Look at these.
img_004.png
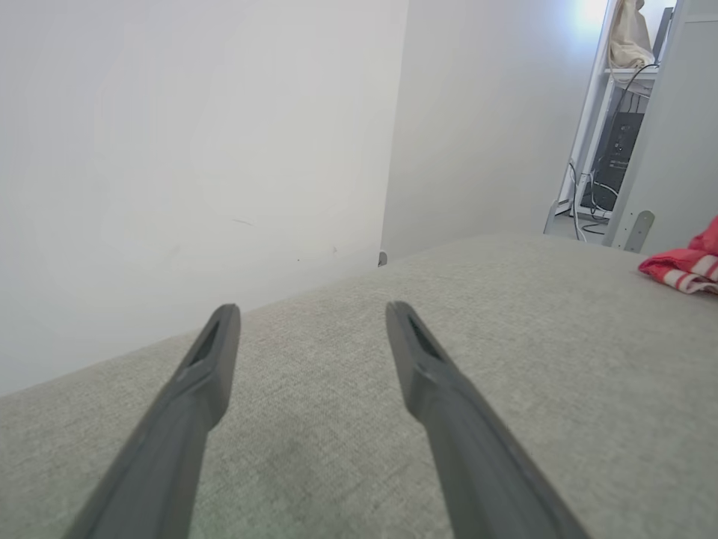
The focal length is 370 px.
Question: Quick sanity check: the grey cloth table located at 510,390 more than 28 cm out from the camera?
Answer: No

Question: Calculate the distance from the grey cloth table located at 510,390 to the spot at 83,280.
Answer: 34.4 cm

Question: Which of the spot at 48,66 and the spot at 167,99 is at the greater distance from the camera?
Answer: The spot at 167,99

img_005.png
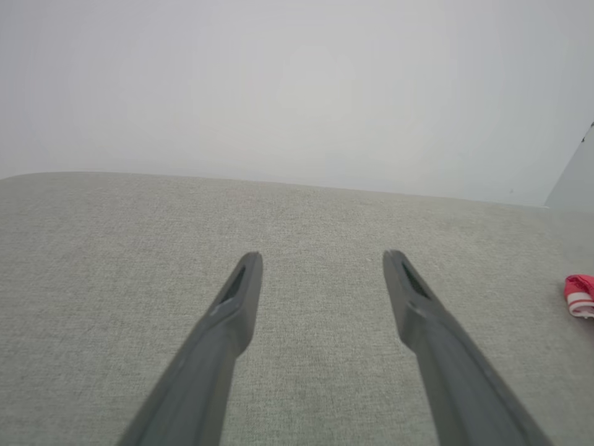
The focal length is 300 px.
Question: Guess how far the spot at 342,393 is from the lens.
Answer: 18.3 cm

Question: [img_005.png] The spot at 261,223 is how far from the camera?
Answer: 33.0 cm

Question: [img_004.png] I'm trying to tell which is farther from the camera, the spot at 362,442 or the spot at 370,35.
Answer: The spot at 370,35

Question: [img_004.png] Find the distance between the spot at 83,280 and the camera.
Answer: 30.4 cm

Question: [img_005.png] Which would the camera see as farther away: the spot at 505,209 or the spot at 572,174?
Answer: The spot at 572,174

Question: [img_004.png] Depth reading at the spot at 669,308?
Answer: 28.4 cm

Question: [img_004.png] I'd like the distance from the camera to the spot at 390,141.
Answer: 55.6 cm

